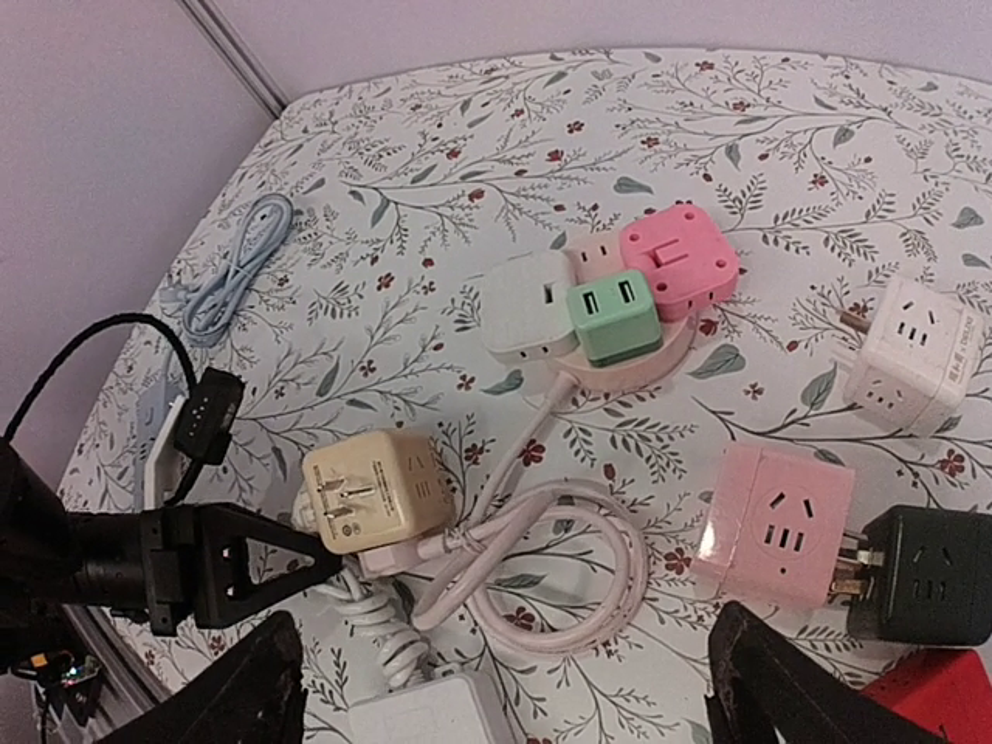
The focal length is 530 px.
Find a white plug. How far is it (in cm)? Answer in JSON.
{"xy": [915, 368], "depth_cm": 18.9}
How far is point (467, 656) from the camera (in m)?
0.259
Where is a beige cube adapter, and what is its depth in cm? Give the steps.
Position in the image: (377, 489)
Edge pixels: (360, 434), (394, 542)
Size in the image = √((394 - 360)² + (542 - 434)²) = 113 px
Physical size ≈ 5.7 cm
Depth = focal length × physical size / size in the image = 530 × 5.7 / 113 = 26.7 cm
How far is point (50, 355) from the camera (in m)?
0.504
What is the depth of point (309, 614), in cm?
30.2
